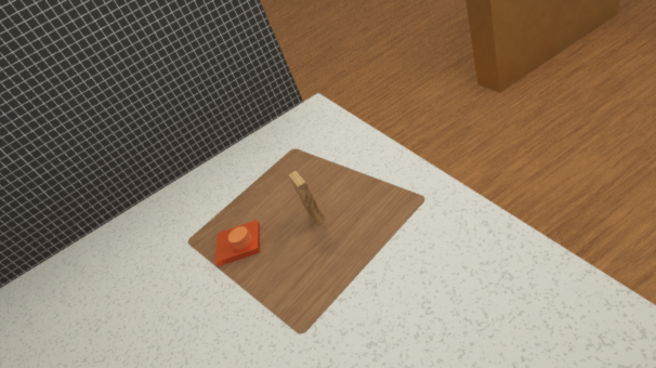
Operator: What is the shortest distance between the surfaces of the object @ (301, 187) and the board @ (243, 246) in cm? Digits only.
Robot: 8.3
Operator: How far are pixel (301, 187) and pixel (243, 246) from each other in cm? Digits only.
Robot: 13.5
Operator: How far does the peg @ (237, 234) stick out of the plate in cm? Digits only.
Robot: 1.7
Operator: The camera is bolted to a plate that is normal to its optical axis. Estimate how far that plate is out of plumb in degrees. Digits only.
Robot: 38
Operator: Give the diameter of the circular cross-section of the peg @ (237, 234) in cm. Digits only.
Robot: 3.2
